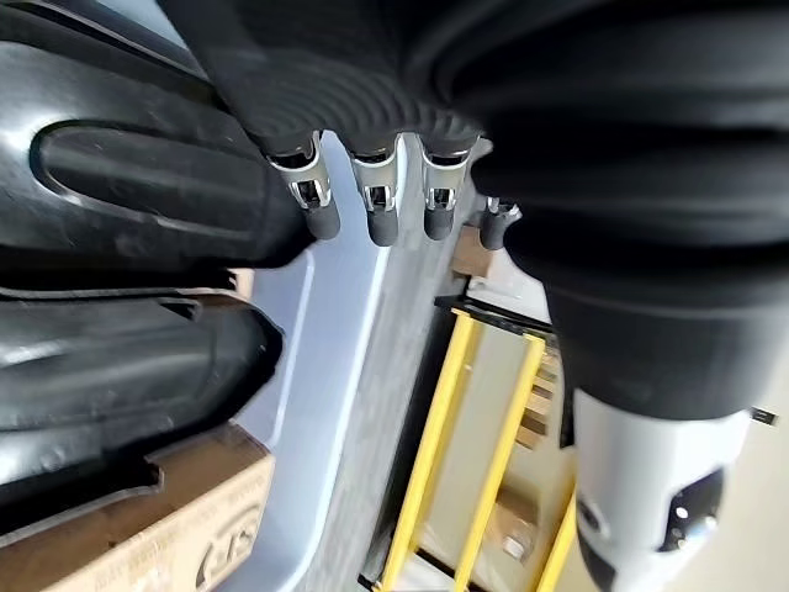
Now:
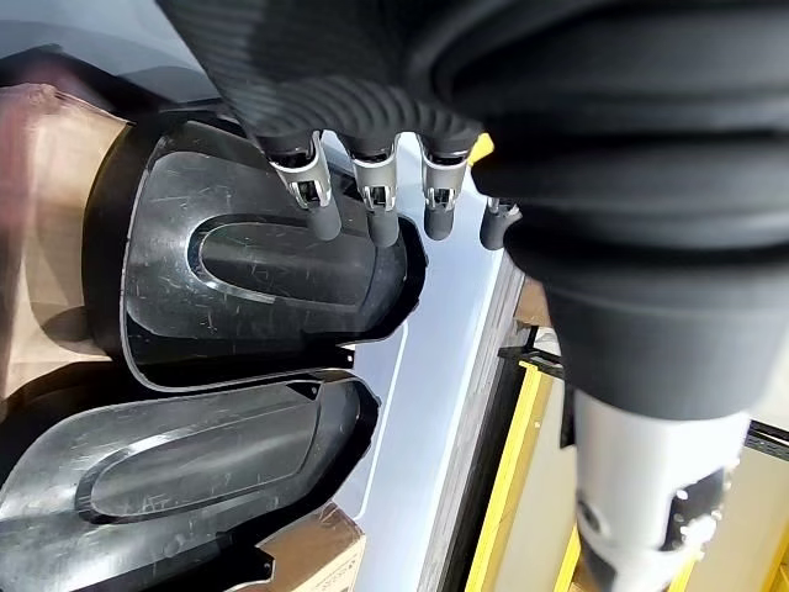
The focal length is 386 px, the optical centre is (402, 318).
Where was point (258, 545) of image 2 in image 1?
[145, 457]
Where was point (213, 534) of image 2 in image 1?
[98, 450]
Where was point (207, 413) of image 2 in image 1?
[75, 331]
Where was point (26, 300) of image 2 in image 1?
out of view
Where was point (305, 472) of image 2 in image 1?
[202, 396]
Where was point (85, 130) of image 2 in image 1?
out of view
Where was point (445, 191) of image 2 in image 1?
on the gripper
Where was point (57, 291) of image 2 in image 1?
out of view
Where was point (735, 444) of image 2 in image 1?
on the gripper
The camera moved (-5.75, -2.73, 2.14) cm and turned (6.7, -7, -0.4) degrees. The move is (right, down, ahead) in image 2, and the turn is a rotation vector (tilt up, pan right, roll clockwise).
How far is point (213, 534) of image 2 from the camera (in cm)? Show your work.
Same point in image 1: (98, 450)
Lens distortion: small
Corrected for the turn = (98, 450) rotated by (-6.7, 7, 0.4) degrees = (156, 487)
Shift in x = 156 - 213 = -57 px
Pixels from centre = 156 - 402 = -246 px
Depth = (focal length * move right - pixels from centre * move ahead) / shift = (386 * (-5.75) - (-246) * 2.14) / (-57) = (-2219.5 - (-526.44)) / (-57) = -1693.06 / (-57) = 29.7 cm
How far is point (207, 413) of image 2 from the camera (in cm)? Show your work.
Same point in image 1: (75, 331)
Lens distortion: small
Corrected for the turn = (75, 331) rotated by (-6.7, 7, 0.4) degrees = (146, 371)
Shift in x = 146 - 207 = -61 px
Pixels from centre = 146 - 402 = -256 px
Depth = (focal length * move right - pixels from centre * move ahead) / shift = (386 * (-5.75) - (-256) * 2.14) / (-61) = (-2219.5 - (-547.84)) / (-61) = -1671.66 / (-61) = 27.4 cm
